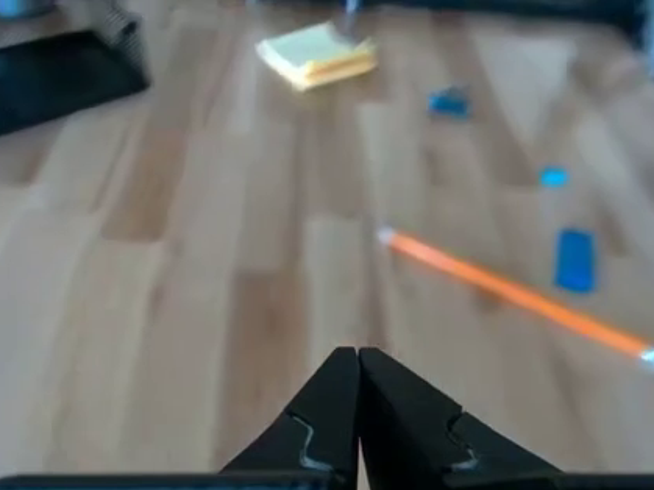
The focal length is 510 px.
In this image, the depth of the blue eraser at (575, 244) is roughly 336 millimeters.
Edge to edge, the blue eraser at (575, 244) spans 26 millimeters.
